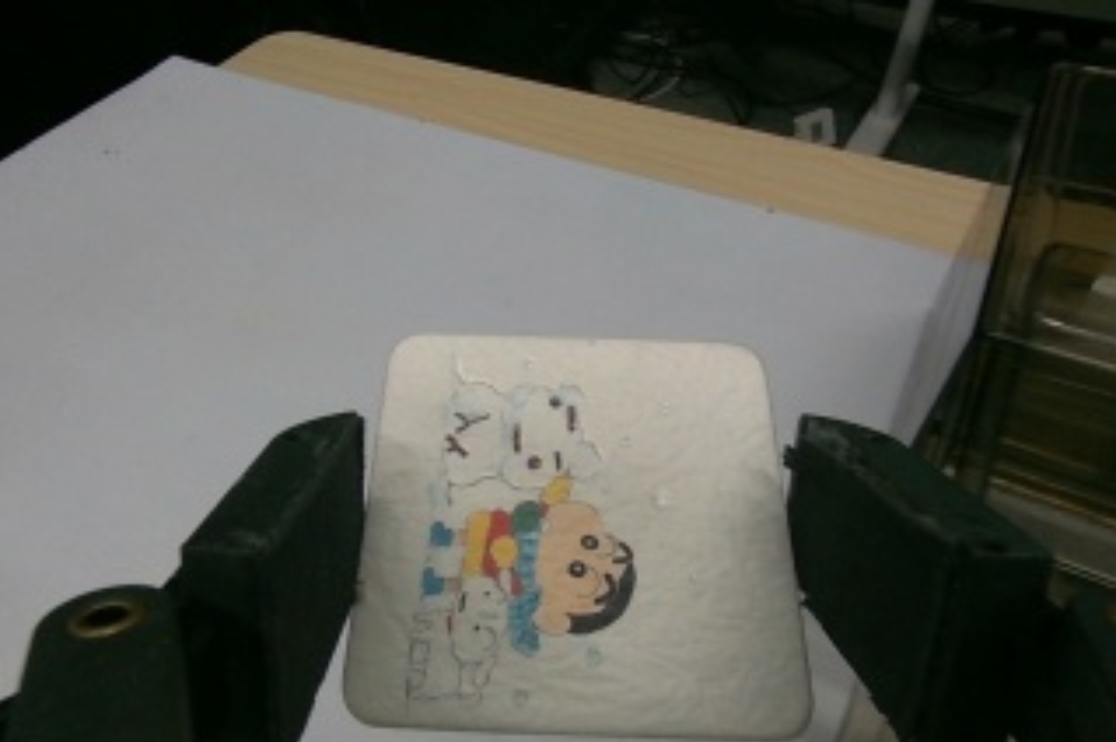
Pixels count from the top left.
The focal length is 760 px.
Judging by the image, how wide do you think the small square white card at [578, 603] is?
A. 5.0 cm B. 2.8 cm
=> A
